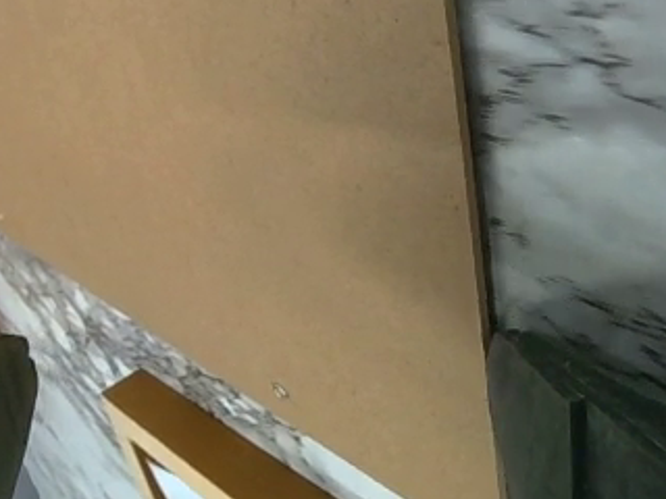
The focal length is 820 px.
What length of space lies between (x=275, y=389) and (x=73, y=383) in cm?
24.7

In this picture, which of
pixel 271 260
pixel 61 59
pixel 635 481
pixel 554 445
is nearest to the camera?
pixel 635 481

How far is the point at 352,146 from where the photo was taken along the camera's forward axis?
6.12 inches

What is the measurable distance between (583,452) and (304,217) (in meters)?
0.089

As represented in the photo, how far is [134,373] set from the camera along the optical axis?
329 millimetres

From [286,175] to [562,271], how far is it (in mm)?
67

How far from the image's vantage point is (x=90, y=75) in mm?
232

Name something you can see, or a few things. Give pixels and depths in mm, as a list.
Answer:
- board [165, 46]: 192 mm

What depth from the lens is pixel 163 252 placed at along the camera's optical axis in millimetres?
251

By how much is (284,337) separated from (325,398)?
19 millimetres

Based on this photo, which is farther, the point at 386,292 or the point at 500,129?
the point at 386,292

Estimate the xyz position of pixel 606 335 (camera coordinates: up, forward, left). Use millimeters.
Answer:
(-14, 134, -44)

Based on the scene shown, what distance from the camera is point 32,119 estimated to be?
288 mm

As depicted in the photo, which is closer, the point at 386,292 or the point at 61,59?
the point at 386,292

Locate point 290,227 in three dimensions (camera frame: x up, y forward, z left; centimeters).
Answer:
(0.5, 18.6, 1.0)

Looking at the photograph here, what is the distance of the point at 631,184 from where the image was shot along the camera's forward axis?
117mm

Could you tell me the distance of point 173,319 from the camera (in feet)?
0.882

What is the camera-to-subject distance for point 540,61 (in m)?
0.118
